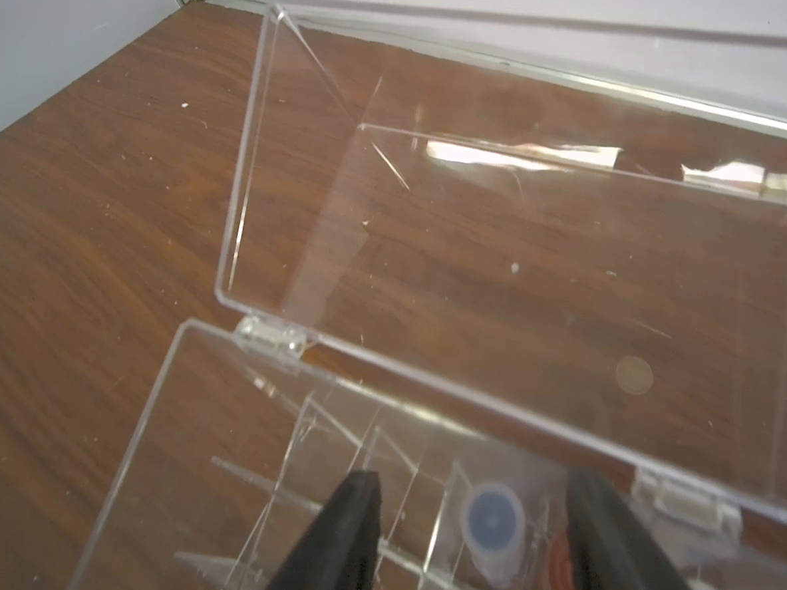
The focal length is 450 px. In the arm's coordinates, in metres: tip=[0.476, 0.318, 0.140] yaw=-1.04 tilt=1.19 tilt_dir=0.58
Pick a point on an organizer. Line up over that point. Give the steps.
Organizer: pixel (584, 230)
Going straight down, the gripper lands at: (468, 525)
Gap right in the image ≈ 0.067 m
Gap up in the image ≈ 0.158 m
Image right, in the arm's axes = (cos(yaw), sin(yaw)) = (cos(-1.04), sin(-1.04)) = (0.506, -0.862)
Image up, in the arm's axes = (-sin(yaw), cos(yaw)) = (0.862, 0.506)
Move = gap right × image right + gap up × image up = 0.067 × (0.506, -0.862) + 0.158 × (0.862, 0.506) = (0.170, 0.022) m
New position = tip + move = (0.476, 0.318) + (0.170, 0.022) = (0.646, 0.340) m
Length of the move = √(0.170² + 0.022²) = 0.171 m
Lined up before the move (within 0.02 m)? 0.171 ≥ 0.02, so no
